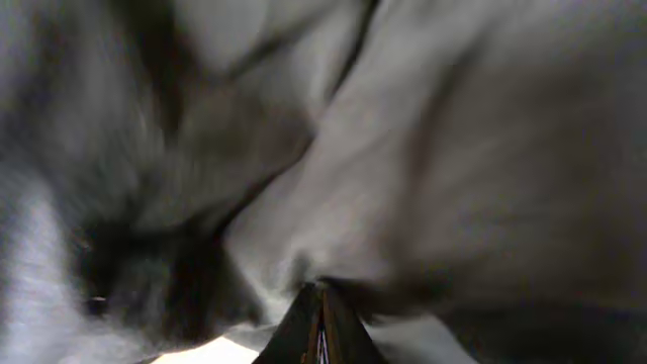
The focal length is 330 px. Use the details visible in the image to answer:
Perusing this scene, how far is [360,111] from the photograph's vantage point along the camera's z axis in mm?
113

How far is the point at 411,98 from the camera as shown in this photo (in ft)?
0.345

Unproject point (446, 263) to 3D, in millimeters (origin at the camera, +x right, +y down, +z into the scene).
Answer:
(40, 26, 103)

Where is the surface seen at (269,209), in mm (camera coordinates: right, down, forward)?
(-20, 12, 131)

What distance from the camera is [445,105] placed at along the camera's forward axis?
0.101 meters

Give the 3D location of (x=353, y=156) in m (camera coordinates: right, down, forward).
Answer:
(0.011, -0.009, 0.115)

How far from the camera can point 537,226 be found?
0.301 feet

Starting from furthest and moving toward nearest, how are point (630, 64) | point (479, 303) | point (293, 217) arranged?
point (293, 217) → point (479, 303) → point (630, 64)

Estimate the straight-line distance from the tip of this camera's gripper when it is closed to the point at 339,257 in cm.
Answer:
2.3

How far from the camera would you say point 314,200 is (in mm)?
122

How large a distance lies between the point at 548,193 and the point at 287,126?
3.44 inches

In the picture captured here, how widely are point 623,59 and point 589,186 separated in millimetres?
32

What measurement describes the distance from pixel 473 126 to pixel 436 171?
0.017 metres

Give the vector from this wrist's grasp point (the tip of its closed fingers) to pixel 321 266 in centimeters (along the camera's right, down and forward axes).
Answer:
(0.1, -0.4, 2.3)

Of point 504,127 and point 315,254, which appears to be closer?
point 504,127

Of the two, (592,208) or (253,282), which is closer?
(592,208)

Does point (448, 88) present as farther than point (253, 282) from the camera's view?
No

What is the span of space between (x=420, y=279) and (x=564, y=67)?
2.84 inches

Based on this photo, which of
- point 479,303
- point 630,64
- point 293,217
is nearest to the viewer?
point 630,64

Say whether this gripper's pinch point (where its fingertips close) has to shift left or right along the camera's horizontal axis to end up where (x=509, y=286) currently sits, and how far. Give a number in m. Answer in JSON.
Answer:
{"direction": "right", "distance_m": 0.056}

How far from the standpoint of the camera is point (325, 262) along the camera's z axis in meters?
0.118

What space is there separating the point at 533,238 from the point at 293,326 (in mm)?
72

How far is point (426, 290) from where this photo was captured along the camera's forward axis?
0.105 metres

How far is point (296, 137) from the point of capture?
125 mm

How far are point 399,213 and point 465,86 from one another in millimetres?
44

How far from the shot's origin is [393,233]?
10.9 cm
